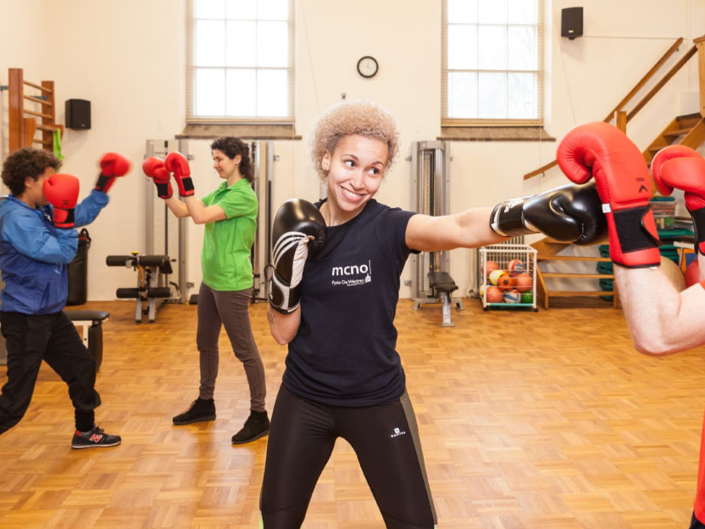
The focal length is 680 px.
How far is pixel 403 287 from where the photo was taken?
310 inches

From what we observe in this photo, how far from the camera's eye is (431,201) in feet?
24.4

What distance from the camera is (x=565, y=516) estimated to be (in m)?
2.56

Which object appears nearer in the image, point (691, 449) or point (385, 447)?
point (385, 447)

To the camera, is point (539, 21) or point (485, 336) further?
point (539, 21)

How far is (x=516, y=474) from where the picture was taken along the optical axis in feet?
9.70

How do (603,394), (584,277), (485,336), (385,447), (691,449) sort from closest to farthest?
(385,447)
(691,449)
(603,394)
(485,336)
(584,277)

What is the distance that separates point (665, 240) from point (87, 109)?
6.17 m

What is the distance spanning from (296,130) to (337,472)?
5.29 m

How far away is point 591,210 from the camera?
1.22 m

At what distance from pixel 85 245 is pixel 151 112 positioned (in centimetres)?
163

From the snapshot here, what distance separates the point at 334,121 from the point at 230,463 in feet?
6.39

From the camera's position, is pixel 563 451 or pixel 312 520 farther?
pixel 563 451

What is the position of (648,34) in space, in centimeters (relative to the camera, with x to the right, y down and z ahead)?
(339, -262, 762)

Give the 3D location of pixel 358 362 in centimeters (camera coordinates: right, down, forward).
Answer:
(1, 22, 158)

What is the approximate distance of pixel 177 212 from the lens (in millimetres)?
3536

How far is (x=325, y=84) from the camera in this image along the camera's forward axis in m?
7.57

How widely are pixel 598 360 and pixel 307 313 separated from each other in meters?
3.90

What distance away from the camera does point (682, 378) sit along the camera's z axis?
4438 millimetres

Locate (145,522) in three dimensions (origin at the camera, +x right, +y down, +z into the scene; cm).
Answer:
(-75, 93, 254)

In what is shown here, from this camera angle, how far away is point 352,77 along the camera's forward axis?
756 cm

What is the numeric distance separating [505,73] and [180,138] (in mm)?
3820

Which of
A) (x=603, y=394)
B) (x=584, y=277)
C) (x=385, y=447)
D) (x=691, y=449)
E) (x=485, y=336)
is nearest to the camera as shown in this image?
(x=385, y=447)
